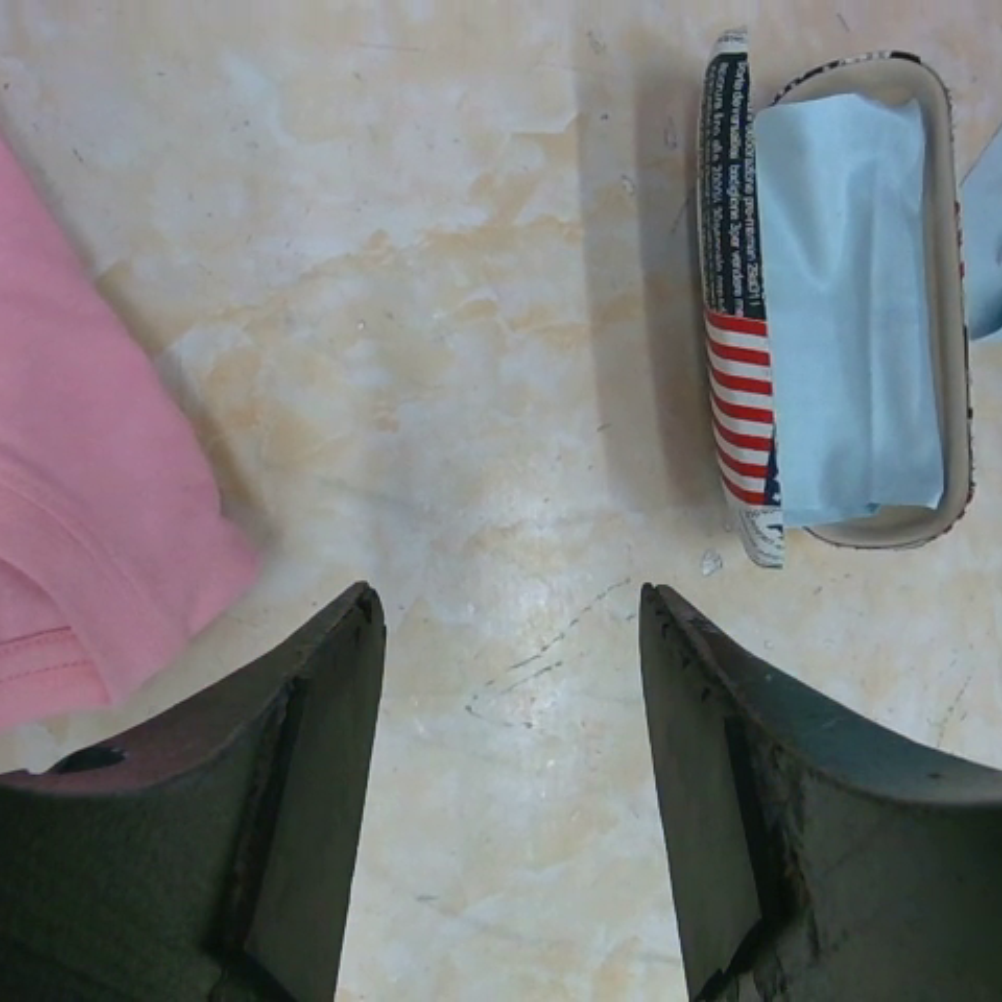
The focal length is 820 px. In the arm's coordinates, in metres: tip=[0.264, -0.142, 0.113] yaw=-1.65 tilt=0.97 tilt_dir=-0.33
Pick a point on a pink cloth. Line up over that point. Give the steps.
Pink cloth: pixel (34, 547)
Going straight down, the gripper lands at: (401, 583)
Error right in the image: about -0.093 m
Error up in the image: about 0.011 m
Image right, in the arm's axes = (cos(yaw), sin(yaw)) = (cos(-1.65), sin(-1.65)) = (-0.079, -0.997)
Image up, in the arm's axes = (-sin(yaw), cos(yaw)) = (0.997, -0.079)
Move = error right * image right + error up * image up = -0.093 * (-0.079, -0.997) + 0.011 * (0.997, -0.079) = (0.018, 0.092) m
Target = tip + move = (0.264, -0.142) + (0.018, 0.092) = (0.282, -0.050) m
Distance to move = sqrt(0.018^2 + 0.092^2) = 0.094 m
Lined up before moving (within 0.02 m)? 0.094 >= 0.02, so no
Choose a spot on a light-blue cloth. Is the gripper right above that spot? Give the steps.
Light-blue cloth: pixel (838, 157)
Going straight down, the gripper lands at: (401, 583)
Error right in the image: about 0.133 m
Error up in the image: about 0.135 m
Image right, in the arm's axes = (cos(yaw), sin(yaw)) = (cos(-1.65), sin(-1.65)) = (-0.079, -0.997)
Image up, in the arm's axes = (-sin(yaw), cos(yaw)) = (0.997, -0.079)
Move = error right * image right + error up * image up = 0.133 * (-0.079, -0.997) + 0.135 * (0.997, -0.079) = (0.124, -0.143) m
Target = tip + move = (0.264, -0.142) + (0.124, -0.143) = (0.388, -0.285) m
Distance to move = sqrt(0.124^2 + (-0.143)^2) = 0.189 m
Lined up (within 0.02 m)? 0.189 >= 0.02, so no
